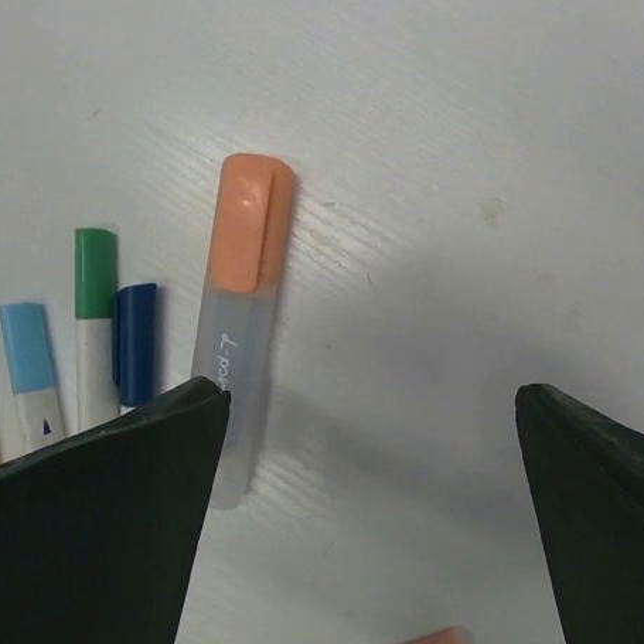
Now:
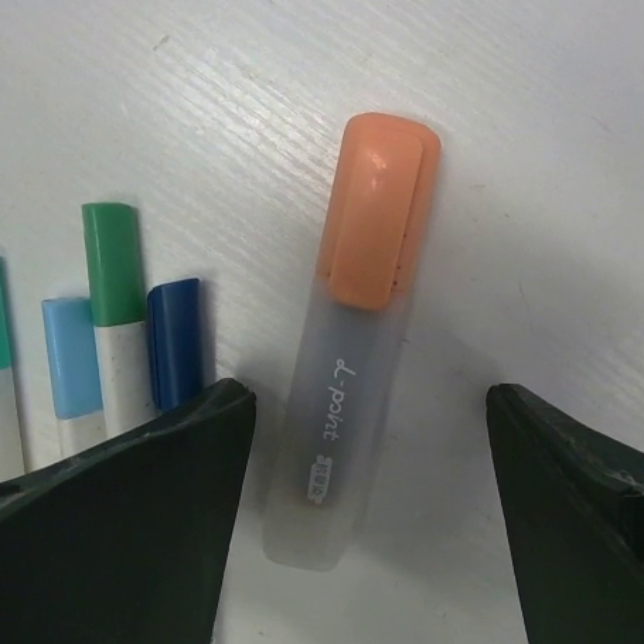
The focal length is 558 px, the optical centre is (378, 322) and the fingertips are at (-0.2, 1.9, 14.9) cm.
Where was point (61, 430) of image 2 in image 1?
[17, 403]
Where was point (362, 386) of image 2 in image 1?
[244, 355]
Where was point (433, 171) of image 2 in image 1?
[291, 194]
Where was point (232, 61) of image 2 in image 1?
[143, 124]
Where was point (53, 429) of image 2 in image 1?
[11, 404]
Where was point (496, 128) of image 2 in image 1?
[338, 160]
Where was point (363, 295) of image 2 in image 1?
[236, 284]
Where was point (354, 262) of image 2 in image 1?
[229, 260]
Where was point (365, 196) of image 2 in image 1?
[237, 212]
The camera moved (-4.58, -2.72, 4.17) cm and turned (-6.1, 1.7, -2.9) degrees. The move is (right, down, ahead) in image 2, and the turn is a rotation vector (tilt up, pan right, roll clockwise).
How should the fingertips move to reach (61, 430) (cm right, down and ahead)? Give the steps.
In image 1: (17, 403)
Lens distortion: small
Without the rotation = (17, 403) rotated by (6.1, -1.7, 2.9) degrees = (-6, 325)
Shift in y = 325 - 430 = -105 px
Pixels from centre = 325 - 322 = 3 px
Depth = (focal length * move down - pixels from centre * move ahead) / shift = (558 * (-2.72) - 3 * 4.17) / (-105) = (-1517.76 - 12.51) / (-105) = -1530.27 / (-105) = 14.6 cm
Right of the camera = (x - centre x) * depth / focal length = (61 - 378) * 14.6 / 558 = -8.3 cm
Down from the camera = (y - centre y) * depth / focal length = (430 - 322) * 14.6 / 558 = 2.8 cm
From the fingertips = (right, down, depth) - fingertips = (-8.3, 2.8, 14.6) - (-0.2, 1.9, 14.9) = (-8.1, 0.9, -0.3) cm
Is that point where the fingertips would close? no
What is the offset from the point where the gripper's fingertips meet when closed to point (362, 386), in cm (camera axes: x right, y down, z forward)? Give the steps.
In image 1: (244, 355)
Lens distortion: small
Without the rotation = (244, 355) rotated by (6.1, -1.7, 2.9) degrees = (226, 288)
Shift in x = 226 - 362 = -136 px
Pixels from centre = 226 - 378 = -152 px
Depth = (focal length * move right - pixels from centre * move ahead) / shift = (558 * (-4.58) - (-152) * 4.17) / (-136) = (-2555.64 - (-633.84)) / (-136) = -1921.8 / (-136) = 14.1 cm
Right of the camera = (x - centre x) * depth / focal length = (362 - 378) * 14.1 / 558 = -0.4 cm
Down from the camera = (y - centre y) * depth / focal length = (386 - 322) * 14.1 / 558 = 1.6 cm
From the fingertips = (right, down, depth) - fingertips = (-0.4, 1.6, 14.1) - (-0.2, 1.9, 14.9) = (-0.2, -0.3, -0.8) cm
Is that point where the fingertips would close? yes
